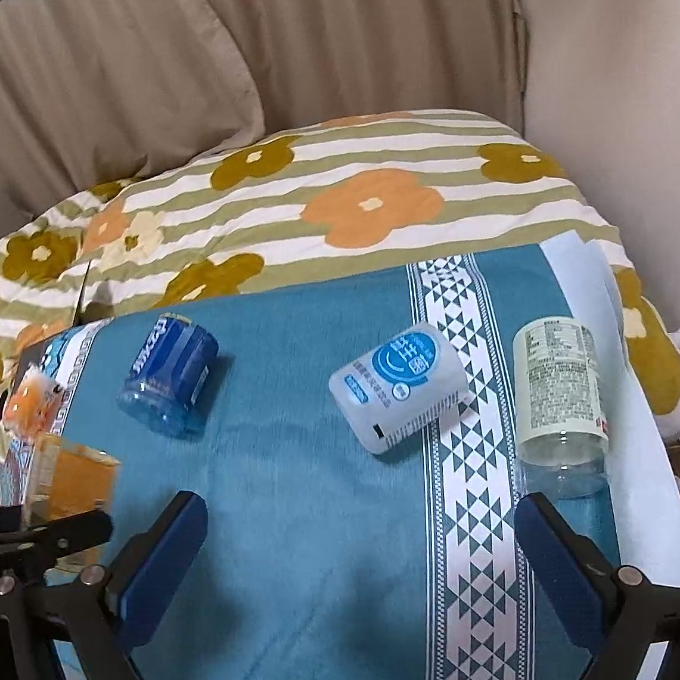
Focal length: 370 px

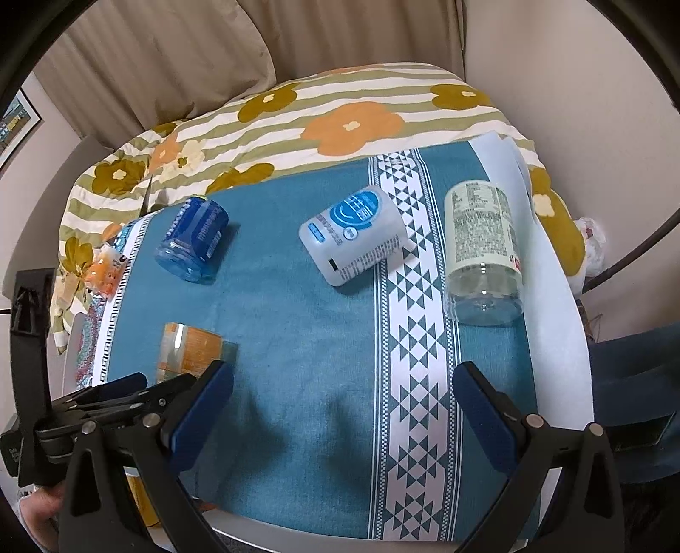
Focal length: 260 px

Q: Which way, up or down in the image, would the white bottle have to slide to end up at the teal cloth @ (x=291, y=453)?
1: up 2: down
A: 2
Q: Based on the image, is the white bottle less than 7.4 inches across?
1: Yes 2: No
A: 1
